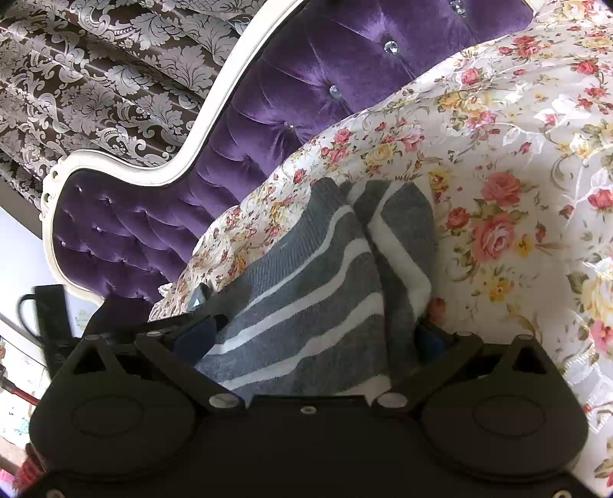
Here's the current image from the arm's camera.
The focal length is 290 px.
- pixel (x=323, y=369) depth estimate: 5 inches
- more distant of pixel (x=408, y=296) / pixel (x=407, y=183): pixel (x=407, y=183)
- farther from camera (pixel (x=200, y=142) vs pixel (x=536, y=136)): pixel (x=200, y=142)
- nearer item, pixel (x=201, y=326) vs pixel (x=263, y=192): pixel (x=201, y=326)
